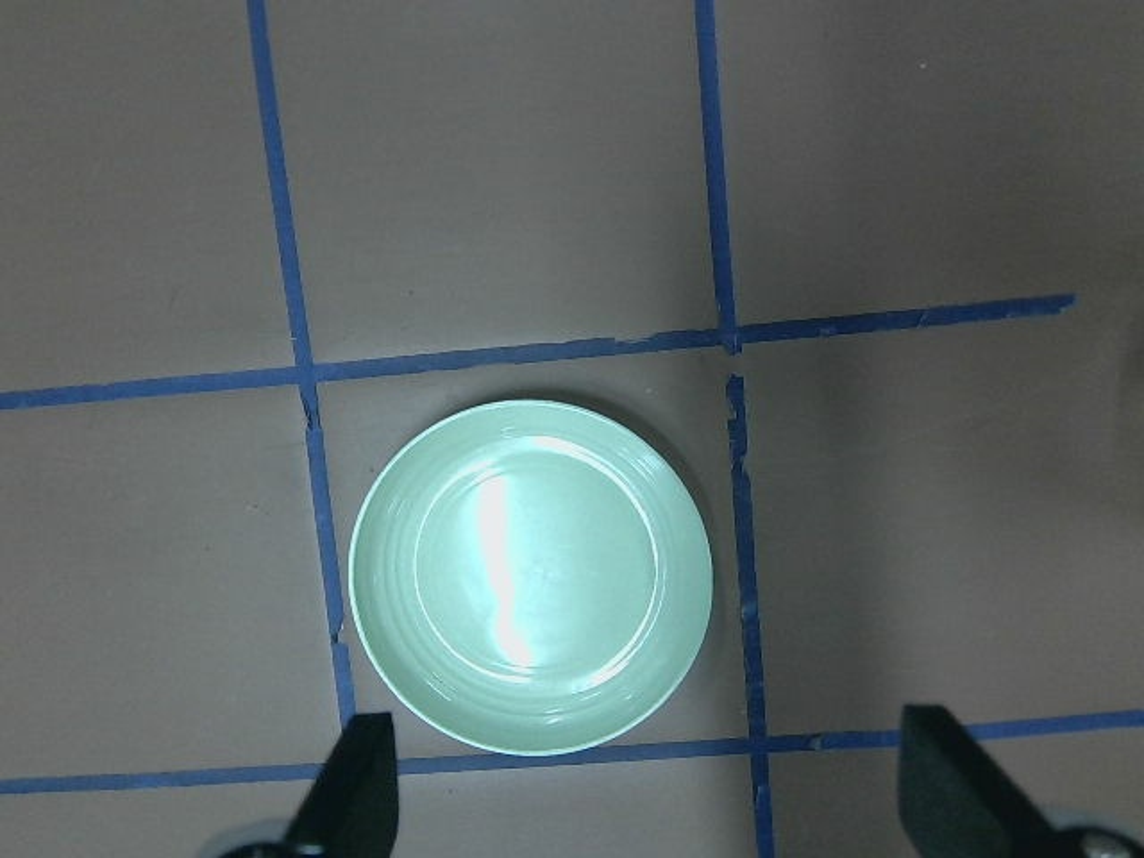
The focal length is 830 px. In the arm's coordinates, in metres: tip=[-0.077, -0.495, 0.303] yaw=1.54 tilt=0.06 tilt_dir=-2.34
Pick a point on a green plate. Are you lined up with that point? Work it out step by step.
Green plate: at (529, 571)
Spot straight below the gripper: (626, 492)
Gap right in the picture ≈ -0.057 m
Gap up in the picture ≈ -0.046 m
Picture right, in the arm's axes = (cos(yaw), sin(yaw)) = (cos(1.54), sin(1.54)) = (0.031, 1.000)
Picture up, in the arm's axes = (-sin(yaw), cos(yaw)) = (-1.000, 0.031)
Move = gap right × picture right + gap up × picture up = -0.057 × (0.031, 1.000) + (-0.046) × (-1.000, 0.031) = (0.044, -0.058) m
Goal = tip + move = (-0.077, -0.495) + (0.044, -0.058) = (-0.033, -0.553) m
Distance to move = √(0.044² + (-0.058)²) = 0.073 m
Lined up (within 0.02 m)? 0.073 ≥ 0.02, so no
